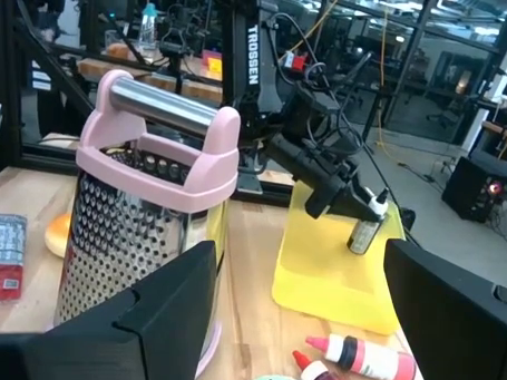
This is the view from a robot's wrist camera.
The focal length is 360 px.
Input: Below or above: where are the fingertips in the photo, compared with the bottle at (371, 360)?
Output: above
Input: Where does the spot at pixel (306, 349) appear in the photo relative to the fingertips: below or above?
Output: below
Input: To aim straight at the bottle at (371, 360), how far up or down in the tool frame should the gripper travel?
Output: down 0.244 metres
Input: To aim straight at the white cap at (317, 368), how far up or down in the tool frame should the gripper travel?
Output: down 0.230 metres
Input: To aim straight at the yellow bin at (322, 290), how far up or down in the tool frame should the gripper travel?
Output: down 0.201 metres
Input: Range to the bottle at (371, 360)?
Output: approx. 0.387 metres
